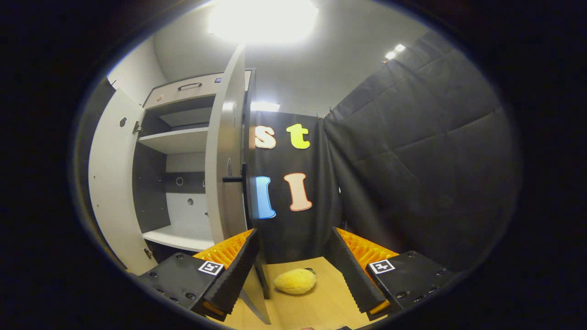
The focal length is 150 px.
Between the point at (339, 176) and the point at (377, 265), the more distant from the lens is the point at (339, 176).
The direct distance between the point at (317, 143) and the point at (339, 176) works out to 36.3 cm.
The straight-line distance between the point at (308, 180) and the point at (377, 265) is 100.4 cm.
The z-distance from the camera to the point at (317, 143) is 120.5 cm.
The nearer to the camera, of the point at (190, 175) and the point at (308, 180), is the point at (190, 175).
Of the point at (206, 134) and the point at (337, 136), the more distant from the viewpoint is the point at (337, 136).
